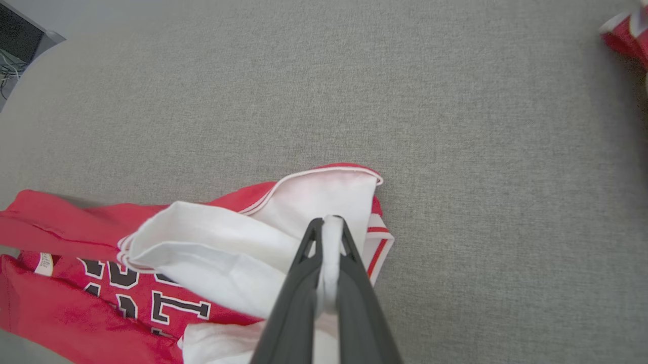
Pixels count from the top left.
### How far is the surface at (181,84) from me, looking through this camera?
Looks like 26.1 cm.

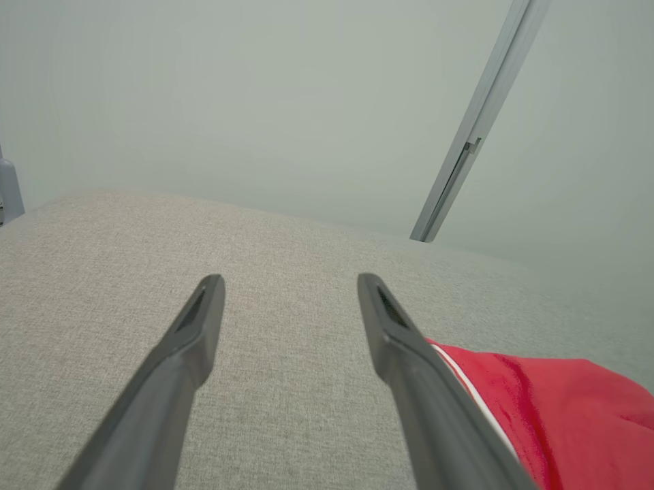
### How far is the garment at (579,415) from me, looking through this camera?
Looks like 23.3 cm.

